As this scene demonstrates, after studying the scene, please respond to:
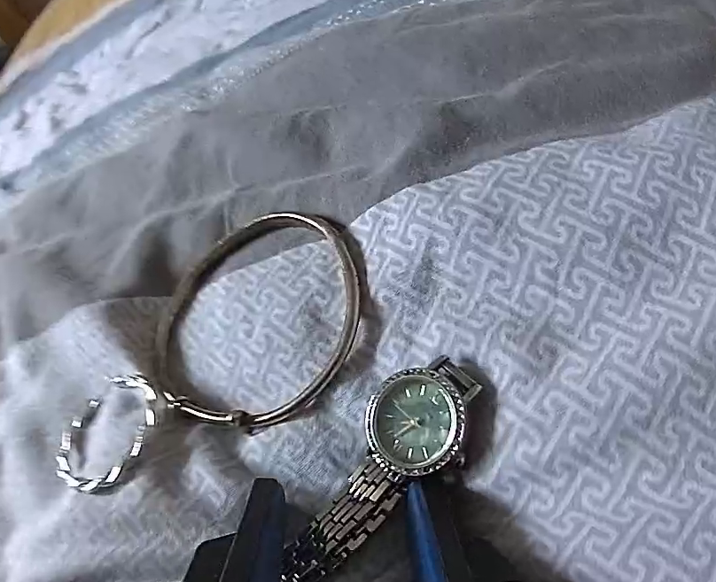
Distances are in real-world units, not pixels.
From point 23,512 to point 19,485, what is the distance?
0.46 inches

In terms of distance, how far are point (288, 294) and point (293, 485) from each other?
55 millimetres

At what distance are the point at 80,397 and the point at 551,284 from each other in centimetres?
14.3

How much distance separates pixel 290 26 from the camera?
324mm

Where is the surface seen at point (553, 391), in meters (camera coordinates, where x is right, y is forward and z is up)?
(0.037, 0.098, -0.018)

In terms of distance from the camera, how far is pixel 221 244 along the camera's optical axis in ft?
0.577

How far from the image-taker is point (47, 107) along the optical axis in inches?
21.20

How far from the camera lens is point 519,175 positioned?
5.34 inches

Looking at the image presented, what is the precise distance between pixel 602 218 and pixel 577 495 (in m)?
0.065

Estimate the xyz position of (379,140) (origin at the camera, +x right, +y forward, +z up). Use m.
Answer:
(0.007, 0.176, 0.050)

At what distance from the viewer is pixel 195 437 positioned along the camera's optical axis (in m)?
0.130

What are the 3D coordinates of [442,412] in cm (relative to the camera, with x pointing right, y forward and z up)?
(1.6, 10.2, -2.3)

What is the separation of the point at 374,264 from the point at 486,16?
144 mm

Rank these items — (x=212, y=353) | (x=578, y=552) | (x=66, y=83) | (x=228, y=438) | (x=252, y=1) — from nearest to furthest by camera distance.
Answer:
(x=578, y=552)
(x=228, y=438)
(x=212, y=353)
(x=252, y=1)
(x=66, y=83)

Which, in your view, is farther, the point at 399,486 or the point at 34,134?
the point at 34,134

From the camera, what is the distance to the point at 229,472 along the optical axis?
4.70 inches

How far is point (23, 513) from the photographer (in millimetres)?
136

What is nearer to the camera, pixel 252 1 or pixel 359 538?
pixel 359 538

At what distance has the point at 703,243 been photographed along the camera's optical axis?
0.102 meters

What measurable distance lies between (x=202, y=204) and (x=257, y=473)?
11.6 centimetres

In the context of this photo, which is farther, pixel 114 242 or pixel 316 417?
pixel 114 242

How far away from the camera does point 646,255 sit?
106 millimetres

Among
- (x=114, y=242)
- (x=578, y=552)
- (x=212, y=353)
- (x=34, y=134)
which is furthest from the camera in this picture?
(x=34, y=134)
